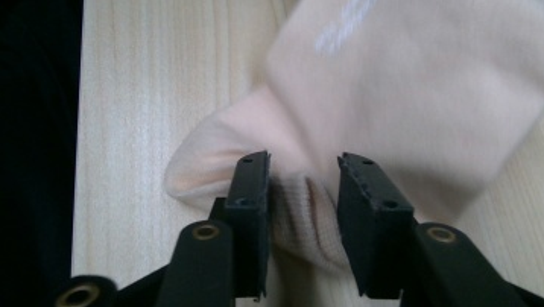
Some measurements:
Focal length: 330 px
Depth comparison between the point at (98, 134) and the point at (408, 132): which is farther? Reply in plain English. Checking the point at (98, 134) against the point at (408, 132), the farther from the camera turns out to be the point at (98, 134).
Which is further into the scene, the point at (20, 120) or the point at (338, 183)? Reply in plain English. In this photo, of the point at (20, 120) and the point at (338, 183), the more distant one is the point at (20, 120).
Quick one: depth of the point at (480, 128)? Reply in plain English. The estimated depth of the point at (480, 128) from the camera is 8.1cm.
